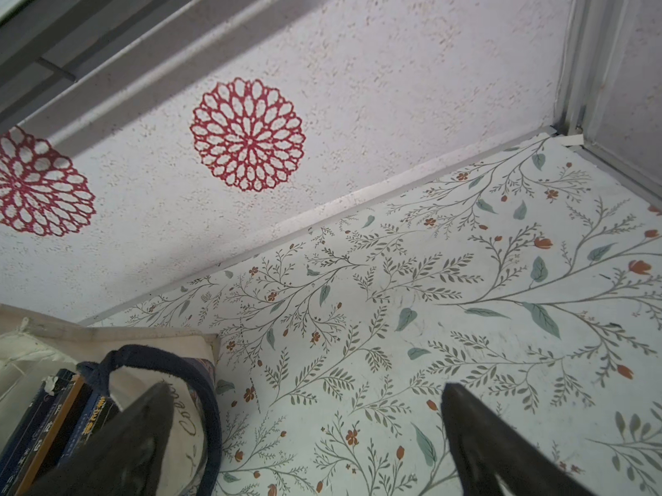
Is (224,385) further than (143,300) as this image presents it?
No

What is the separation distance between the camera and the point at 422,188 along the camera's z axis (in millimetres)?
459

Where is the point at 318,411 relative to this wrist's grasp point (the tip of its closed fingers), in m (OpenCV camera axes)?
(-0.008, 0.122, 0.220)

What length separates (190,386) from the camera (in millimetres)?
240

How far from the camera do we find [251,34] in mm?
328

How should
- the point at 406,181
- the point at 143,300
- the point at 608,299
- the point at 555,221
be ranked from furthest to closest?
1. the point at 143,300
2. the point at 406,181
3. the point at 555,221
4. the point at 608,299

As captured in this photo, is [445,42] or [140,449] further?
[445,42]

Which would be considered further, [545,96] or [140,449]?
[545,96]

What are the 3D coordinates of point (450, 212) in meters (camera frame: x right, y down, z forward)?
(0.169, -0.048, 0.412)

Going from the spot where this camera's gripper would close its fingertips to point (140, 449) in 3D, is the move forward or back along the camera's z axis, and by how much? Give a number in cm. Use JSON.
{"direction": "back", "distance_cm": 2.3}

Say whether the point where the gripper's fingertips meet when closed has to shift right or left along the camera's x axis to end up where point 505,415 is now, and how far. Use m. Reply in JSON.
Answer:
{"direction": "right", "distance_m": 0.159}

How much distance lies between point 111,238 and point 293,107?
420mm

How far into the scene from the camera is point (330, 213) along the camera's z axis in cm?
50.5

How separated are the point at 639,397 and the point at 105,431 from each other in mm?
350

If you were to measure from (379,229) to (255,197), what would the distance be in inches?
8.85

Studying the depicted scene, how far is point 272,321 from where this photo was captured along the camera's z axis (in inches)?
16.18

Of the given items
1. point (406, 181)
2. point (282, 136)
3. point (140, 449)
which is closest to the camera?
point (140, 449)

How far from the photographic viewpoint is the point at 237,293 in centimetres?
47.3

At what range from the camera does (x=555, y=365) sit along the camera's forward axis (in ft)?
0.882

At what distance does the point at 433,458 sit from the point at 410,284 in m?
0.171

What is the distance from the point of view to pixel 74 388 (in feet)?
0.873

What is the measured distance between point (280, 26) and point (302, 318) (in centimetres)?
35.2

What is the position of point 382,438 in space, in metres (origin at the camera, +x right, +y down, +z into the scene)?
(0.049, 0.174, 0.280)

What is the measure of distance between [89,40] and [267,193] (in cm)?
29.4

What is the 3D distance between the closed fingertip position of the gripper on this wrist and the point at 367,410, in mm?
236

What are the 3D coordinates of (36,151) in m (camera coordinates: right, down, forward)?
(-0.438, -0.134, 0.374)

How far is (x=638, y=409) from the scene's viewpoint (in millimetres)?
235
